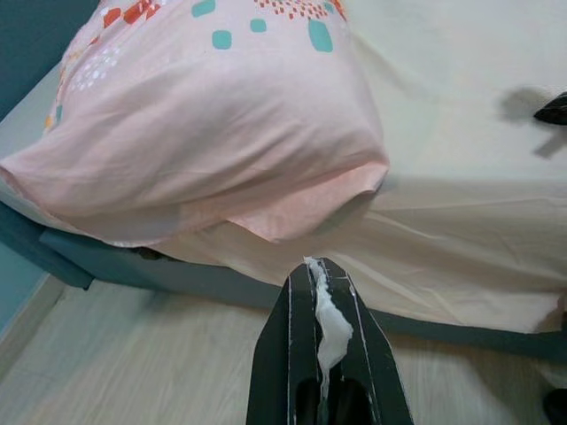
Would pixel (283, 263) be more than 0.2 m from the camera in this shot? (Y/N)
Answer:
Y
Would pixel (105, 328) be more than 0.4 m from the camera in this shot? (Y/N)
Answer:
Y
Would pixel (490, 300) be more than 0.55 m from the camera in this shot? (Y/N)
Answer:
N
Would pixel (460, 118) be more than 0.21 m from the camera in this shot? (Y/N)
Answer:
Y
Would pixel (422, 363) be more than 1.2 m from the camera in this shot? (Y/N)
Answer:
N
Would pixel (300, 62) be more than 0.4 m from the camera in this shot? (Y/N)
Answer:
N
